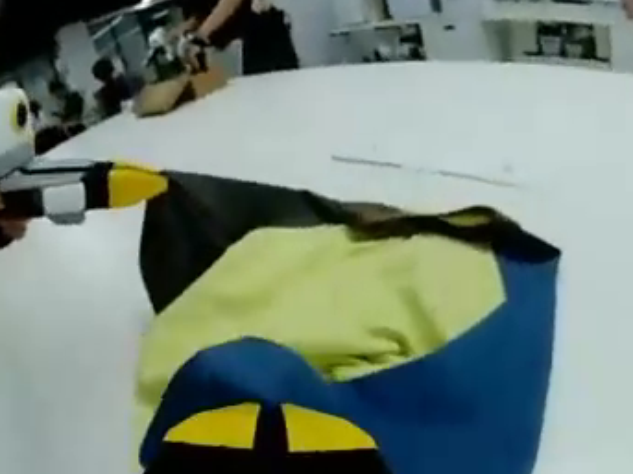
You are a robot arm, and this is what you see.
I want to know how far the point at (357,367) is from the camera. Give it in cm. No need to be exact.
25 cm.
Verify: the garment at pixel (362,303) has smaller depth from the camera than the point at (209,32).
Yes.
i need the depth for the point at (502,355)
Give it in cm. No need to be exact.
22 cm.
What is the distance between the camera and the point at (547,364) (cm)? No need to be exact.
21 cm.
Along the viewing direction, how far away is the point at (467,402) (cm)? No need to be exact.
20 cm.
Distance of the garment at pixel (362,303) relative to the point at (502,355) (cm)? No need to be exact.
11 cm.
